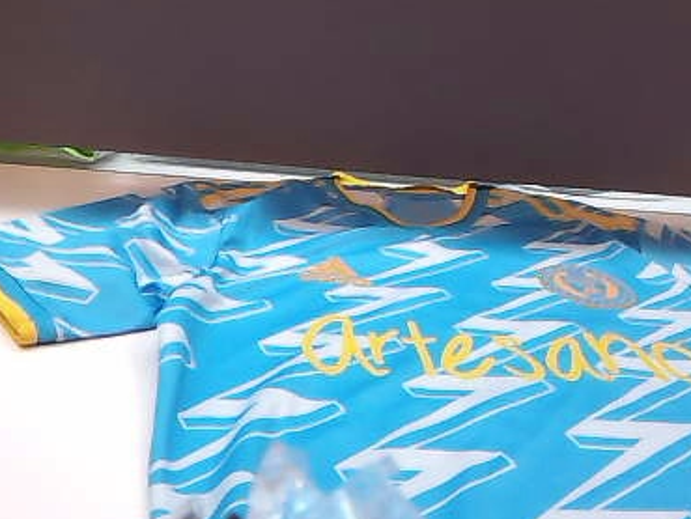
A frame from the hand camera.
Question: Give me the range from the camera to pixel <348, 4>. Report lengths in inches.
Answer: 27.4 in

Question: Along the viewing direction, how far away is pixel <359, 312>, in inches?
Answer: 22.3 in

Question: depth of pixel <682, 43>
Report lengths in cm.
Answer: 77.1 cm

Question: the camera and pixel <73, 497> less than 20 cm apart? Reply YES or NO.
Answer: NO

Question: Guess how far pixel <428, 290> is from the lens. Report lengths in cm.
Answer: 61.6 cm

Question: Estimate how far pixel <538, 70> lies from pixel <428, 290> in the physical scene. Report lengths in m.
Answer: 0.265 m

